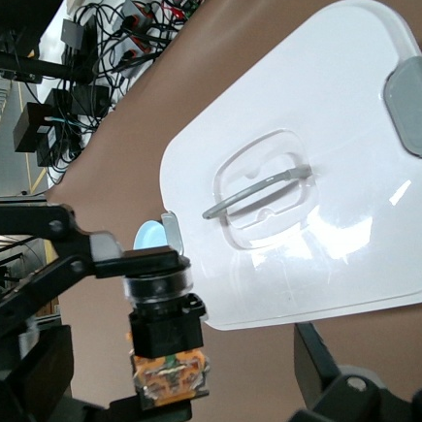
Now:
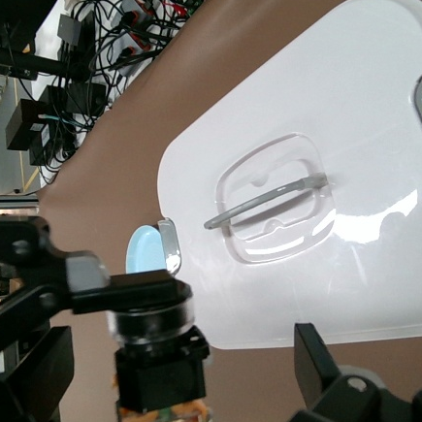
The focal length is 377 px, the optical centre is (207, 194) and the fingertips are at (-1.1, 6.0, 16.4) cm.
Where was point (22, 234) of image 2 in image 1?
[56, 215]
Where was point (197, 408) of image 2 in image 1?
[196, 356]
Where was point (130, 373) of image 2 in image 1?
[142, 327]
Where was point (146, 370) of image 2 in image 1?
[154, 323]
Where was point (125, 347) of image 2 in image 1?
[137, 307]
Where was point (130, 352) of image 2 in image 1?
[141, 311]
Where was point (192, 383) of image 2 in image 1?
[192, 335]
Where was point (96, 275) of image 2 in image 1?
[114, 248]
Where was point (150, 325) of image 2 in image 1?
[157, 288]
